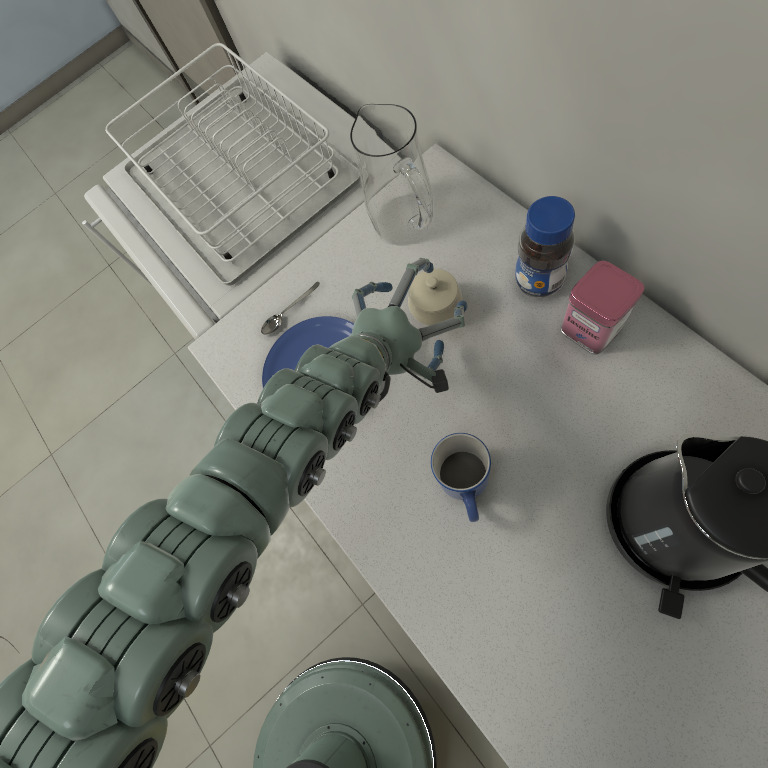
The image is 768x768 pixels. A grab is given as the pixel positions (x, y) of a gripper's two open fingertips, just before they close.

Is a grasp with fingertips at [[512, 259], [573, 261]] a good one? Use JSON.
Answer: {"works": false, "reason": "misses"}

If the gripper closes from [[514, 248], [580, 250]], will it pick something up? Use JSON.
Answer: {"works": false, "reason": "slips"}

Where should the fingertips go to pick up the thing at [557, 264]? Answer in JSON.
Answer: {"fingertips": [[518, 229], [578, 235]]}

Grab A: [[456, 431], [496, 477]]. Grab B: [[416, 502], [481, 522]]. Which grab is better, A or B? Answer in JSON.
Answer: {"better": "A", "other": "off_balance"}

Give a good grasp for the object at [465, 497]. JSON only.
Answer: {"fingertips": [[427, 466], [491, 485]]}

